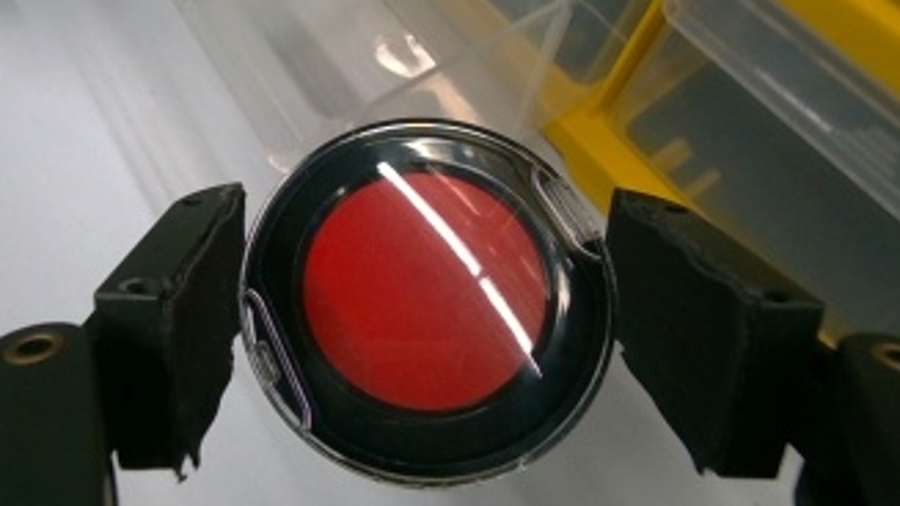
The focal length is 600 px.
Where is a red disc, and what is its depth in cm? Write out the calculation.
Position in the image: (425, 270)
Opposite edges: (312, 250), (538, 332)
Apparent span = sqrt((538 - 312)^2 + (332 - 250)^2) = 240 px
Actual span: about 3.4 cm
Distance = focal length * actual span / apparent span = 600 * 3.4 / 240 = 8.5 cm
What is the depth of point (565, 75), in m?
0.184
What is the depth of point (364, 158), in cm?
9.3
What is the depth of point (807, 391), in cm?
6.5
